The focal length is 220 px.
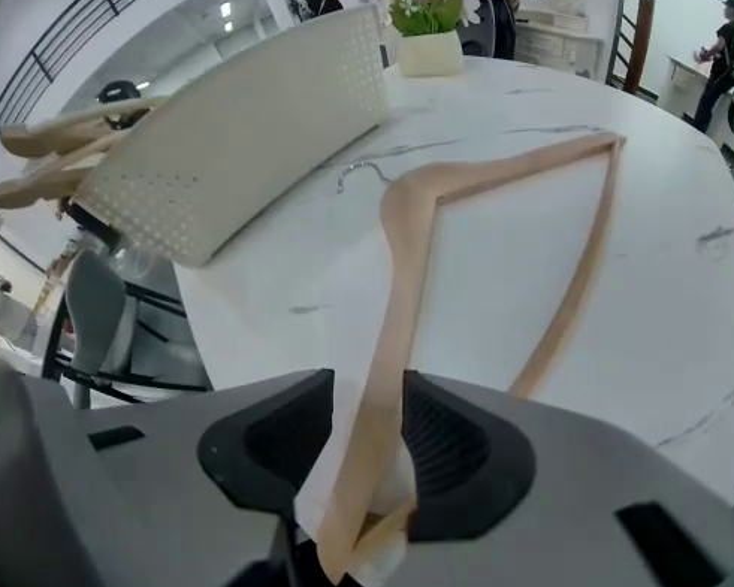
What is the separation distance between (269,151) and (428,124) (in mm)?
189

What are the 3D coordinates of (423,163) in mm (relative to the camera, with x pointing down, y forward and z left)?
(-127, 195, -56)

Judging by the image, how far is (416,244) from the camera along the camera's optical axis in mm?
154

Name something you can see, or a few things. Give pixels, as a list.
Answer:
- clothes hanger (399,259)

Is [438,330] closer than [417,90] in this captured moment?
Yes

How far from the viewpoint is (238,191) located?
0.190 m

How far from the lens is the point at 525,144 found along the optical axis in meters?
0.172

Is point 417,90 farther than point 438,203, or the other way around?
point 417,90

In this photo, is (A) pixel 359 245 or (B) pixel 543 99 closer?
(A) pixel 359 245

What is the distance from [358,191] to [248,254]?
4.89 inches

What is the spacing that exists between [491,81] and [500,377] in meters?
0.433

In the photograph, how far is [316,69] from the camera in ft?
0.483

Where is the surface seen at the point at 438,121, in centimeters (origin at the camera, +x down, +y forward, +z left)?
(-20.9, 22.2, -8.9)

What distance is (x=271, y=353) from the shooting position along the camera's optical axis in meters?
0.156

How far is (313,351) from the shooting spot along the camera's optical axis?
0.149 meters

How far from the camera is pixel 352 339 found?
0.475ft

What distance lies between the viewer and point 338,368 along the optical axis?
139 millimetres

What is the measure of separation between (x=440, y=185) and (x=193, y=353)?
1.534m
